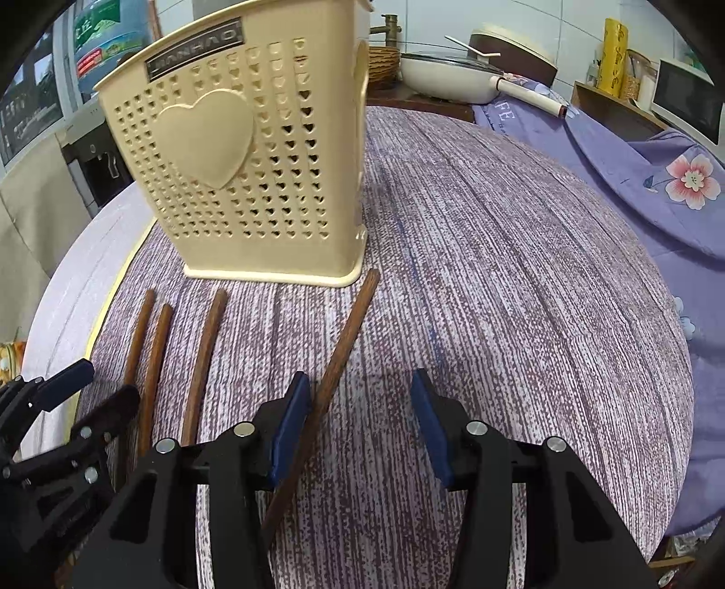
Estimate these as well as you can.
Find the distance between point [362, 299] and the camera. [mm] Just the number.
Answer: 156
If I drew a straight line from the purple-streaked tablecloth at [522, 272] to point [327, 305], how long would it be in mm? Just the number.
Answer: 134
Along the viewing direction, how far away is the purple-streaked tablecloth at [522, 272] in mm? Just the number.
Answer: 171
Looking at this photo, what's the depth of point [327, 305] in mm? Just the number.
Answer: 157
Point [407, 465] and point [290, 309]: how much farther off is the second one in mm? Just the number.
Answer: 52
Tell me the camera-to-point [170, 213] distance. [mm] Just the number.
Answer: 131
